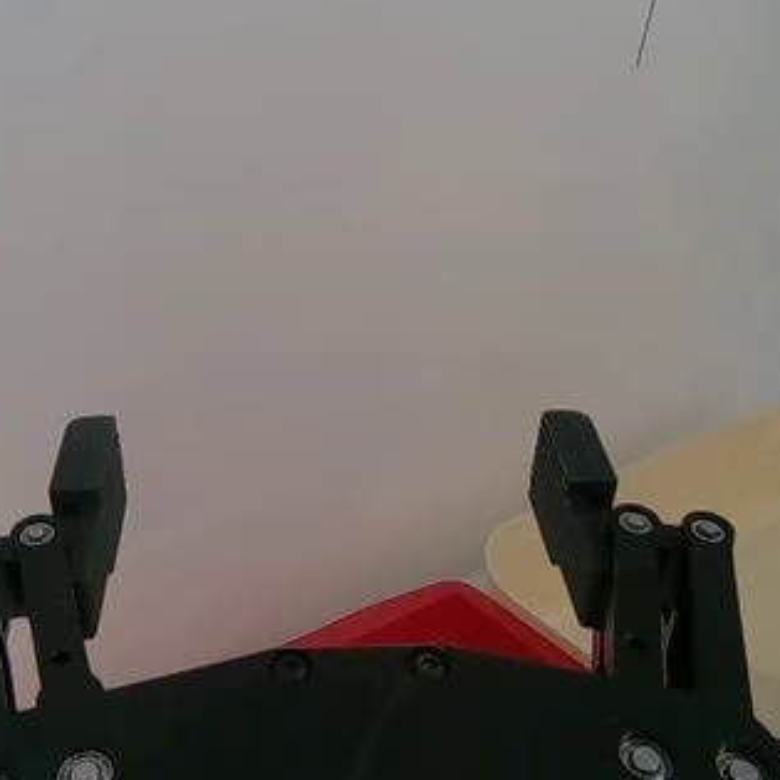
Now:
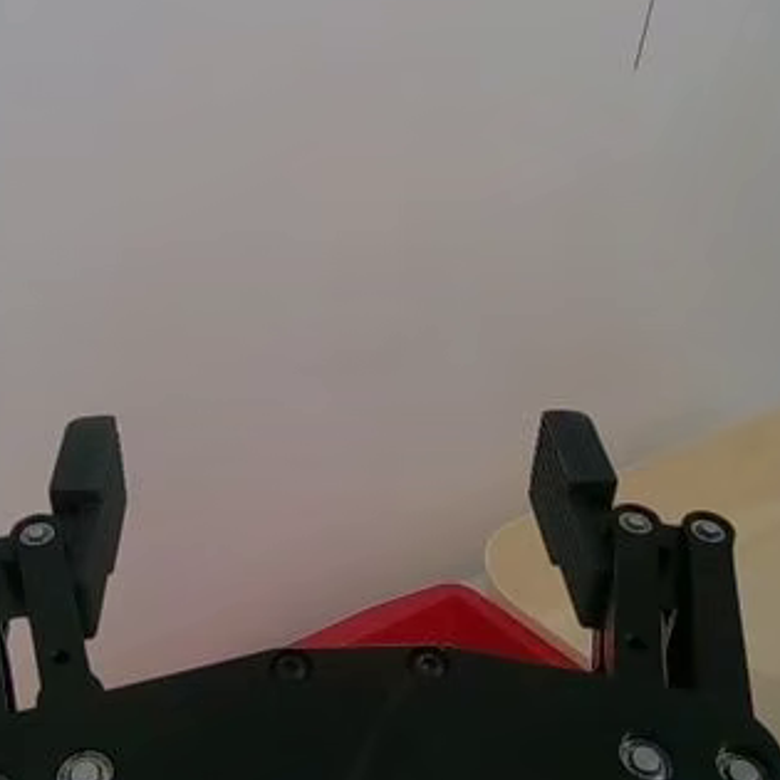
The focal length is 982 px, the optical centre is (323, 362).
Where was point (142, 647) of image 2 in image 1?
[142, 644]
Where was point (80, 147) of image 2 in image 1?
[81, 143]
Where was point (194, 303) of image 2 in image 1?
[195, 300]
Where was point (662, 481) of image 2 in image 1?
[663, 479]
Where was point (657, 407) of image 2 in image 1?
[658, 405]
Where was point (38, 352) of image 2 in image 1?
[38, 349]
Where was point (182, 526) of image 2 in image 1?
[182, 523]
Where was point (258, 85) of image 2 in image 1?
[259, 82]
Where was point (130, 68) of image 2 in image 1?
[130, 64]
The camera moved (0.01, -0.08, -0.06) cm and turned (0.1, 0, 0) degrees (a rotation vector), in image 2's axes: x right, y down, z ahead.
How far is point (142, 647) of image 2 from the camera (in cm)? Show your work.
Match in image 1: (142, 644)
Lens distortion: small
Without the rotation = (142, 644) rotated by (-0.1, 0, 0) degrees = (142, 646)
Disparity in y = 646 - 647 = -1 px, too small to triangulate
Depth ≈ 48.5 cm
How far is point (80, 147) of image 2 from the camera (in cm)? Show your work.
Match in image 1: (81, 143)
Lens distortion: small
Without the rotation = (81, 143) rotated by (-0.1, 0, 0) degrees = (81, 145)
Disparity in y = 145 - 147 = -2 px, too small to triangulate
Depth ≈ 38.5 cm
